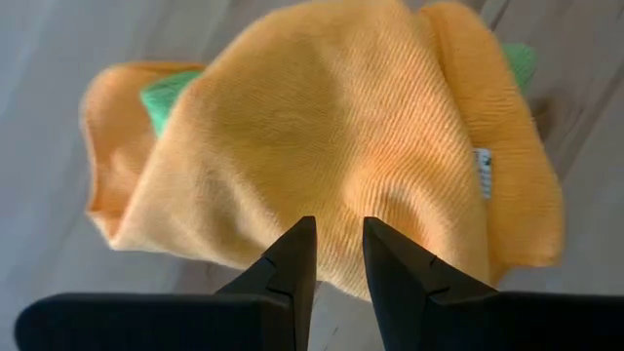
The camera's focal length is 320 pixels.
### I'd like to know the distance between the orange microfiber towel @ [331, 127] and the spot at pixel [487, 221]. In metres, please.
0.078 m.

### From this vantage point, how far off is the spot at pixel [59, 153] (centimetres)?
19.2 cm.

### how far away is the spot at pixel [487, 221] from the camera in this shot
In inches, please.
5.3 in.

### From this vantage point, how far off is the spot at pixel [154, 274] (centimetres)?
19.9 cm.

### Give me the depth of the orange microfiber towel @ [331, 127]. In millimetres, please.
143 mm.

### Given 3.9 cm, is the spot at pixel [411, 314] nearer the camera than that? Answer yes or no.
No.

